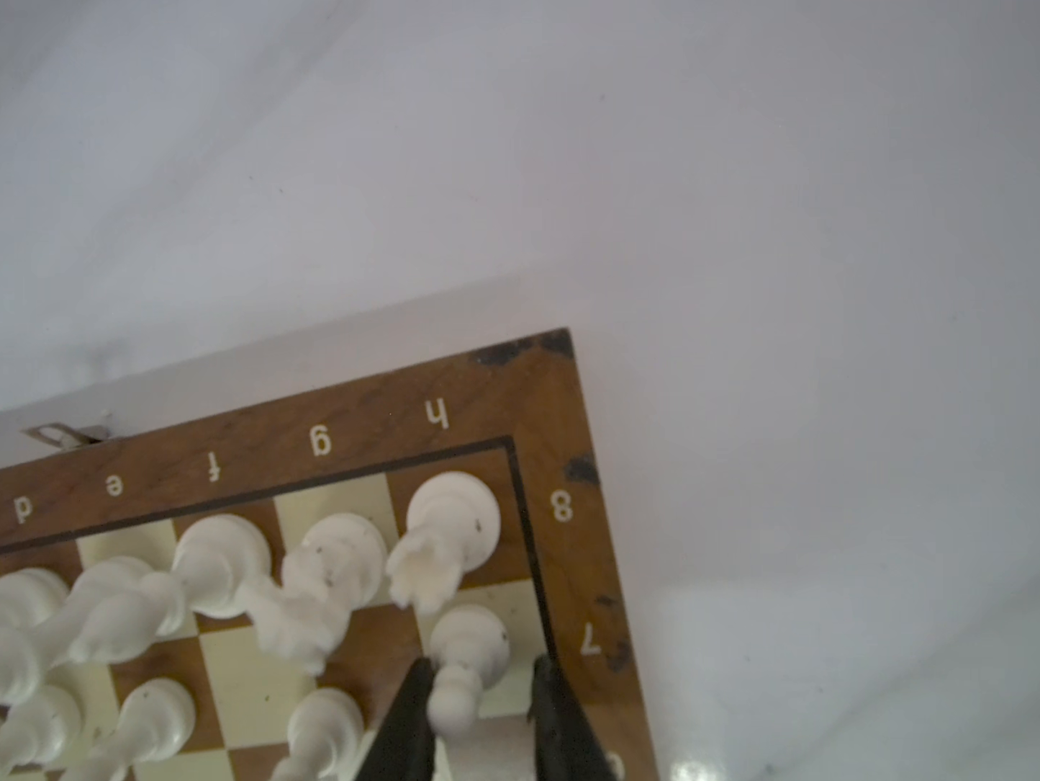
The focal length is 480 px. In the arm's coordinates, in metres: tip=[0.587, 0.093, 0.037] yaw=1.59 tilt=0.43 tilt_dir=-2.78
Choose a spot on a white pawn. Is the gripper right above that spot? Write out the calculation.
White pawn: at (470, 640)
Spot straight below the gripper: (474, 685)
Offset right in the picture ~ -0.001 m
Offset up in the picture ~ 0.010 m
Picture right, in the arm's axes = (cos(yaw), sin(yaw)) = (cos(1.59), sin(1.59)) = (-0.019, 1.000)
Picture up, in the arm's axes = (-sin(yaw), cos(yaw)) = (-1.000, -0.019)
Move = offset right * picture right + offset up * picture up = -0.001 * (-0.019, 1.000) + 0.010 * (-1.000, -0.019) = (-0.010, -0.001) m
Target = tip + move = (0.587, 0.093) + (-0.010, -0.001) = (0.577, 0.092) m
Distance to move = sqrt((-0.010)**2 + (-0.001)**2) = 0.010 m
Lined up (within 0.02 m)? 0.010 < 0.02, so yes
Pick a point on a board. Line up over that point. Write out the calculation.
Board: at (561, 390)
Spot straight below the gripper: (474, 685)
Offset right in the picture ~ 0.016 m
Offset up in the picture ~ 0.055 m
Picture right, in the arm's axes = (cos(yaw), sin(yaw)) = (cos(1.59), sin(1.59)) = (-0.019, 1.000)
Picture up, in the arm's axes = (-sin(yaw), cos(yaw)) = (-1.000, -0.019)
Move = offset right * picture right + offset up * picture up = 0.016 * (-0.019, 1.000) + 0.055 * (-1.000, -0.019) = (-0.055, 0.015) m
Target = tip + move = (0.587, 0.093) + (-0.055, 0.015) = (0.532, 0.108) m
Distance to move = sqrt((-0.055)**2 + 0.015**2) = 0.057 m
Already lined up (within 0.02 m)? 0.057 >= 0.02, so no
